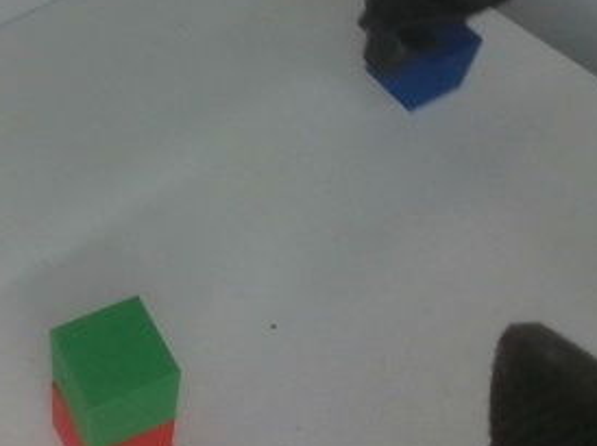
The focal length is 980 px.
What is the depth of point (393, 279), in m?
0.65
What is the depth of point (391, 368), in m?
0.60
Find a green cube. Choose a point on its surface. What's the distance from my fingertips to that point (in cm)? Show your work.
Where the fingertips would meet: at (198, 396), depth ≈ 11.9 cm
Green cube: at (116, 368), depth ≈ 48.4 cm
Forward = object depth - fingertip depth = 48.4 - 11.9 = 36.5 cm
Right of the fingertips ≈ -2.9 cm
Down from the fingertips ≈ 7.4 cm
Total distance = √(forward² + right² + down²) = √(36.5² + (-2.9)² + 7.4²) = 37.4 cm
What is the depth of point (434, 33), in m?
0.62
